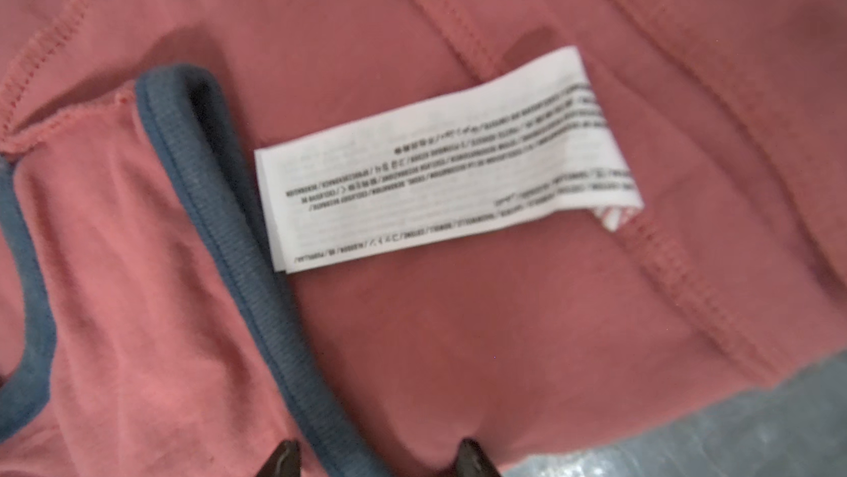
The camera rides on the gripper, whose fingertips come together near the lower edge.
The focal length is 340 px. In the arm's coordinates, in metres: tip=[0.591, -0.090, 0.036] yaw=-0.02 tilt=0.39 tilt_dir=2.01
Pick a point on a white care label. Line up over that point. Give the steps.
White care label: pixel (482, 158)
Where the gripper would land: (388, 455)
Error right in the picture ~ 0.023 m
Error up in the picture ~ 0.074 m
Picture right, in the arm's axes = (cos(yaw), sin(yaw)) = (cos(-0.02), sin(-0.02)) = (1.000, -0.020)
Picture up, in the arm's axes = (-sin(yaw), cos(yaw)) = (0.020, 1.000)
Move = error right * picture right + error up * picture up = 0.023 * (1.000, -0.020) + 0.074 * (0.020, 1.000) = (0.024, 0.074) m
New position = tip + move = (0.591, -0.090) + (0.024, 0.074) = (0.615, -0.016) m
Length of the move = sqrt(0.024**2 + 0.074**2) = 0.078 m
Lined up already (within 0.02 m)? 0.078 >= 0.02, so no
